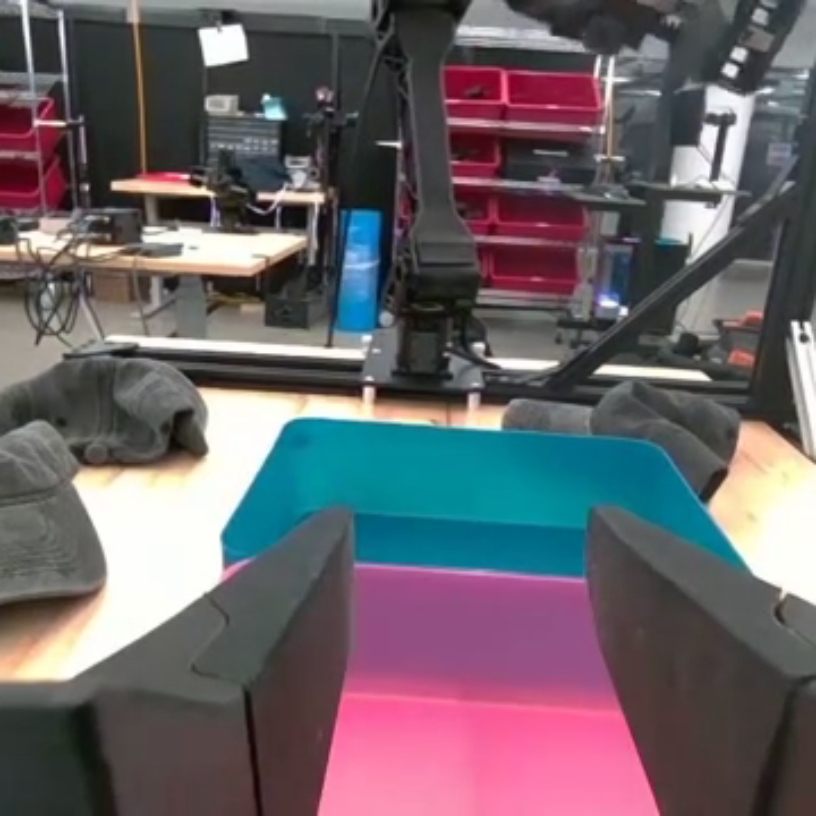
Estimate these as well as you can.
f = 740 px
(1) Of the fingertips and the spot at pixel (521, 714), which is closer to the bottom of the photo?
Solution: the spot at pixel (521, 714)
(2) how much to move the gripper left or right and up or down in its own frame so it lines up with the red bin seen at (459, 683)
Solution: right by 0.014m; down by 0.184m
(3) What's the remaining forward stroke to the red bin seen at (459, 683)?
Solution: around 0.188m
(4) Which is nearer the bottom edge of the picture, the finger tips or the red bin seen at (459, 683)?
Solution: the red bin seen at (459, 683)
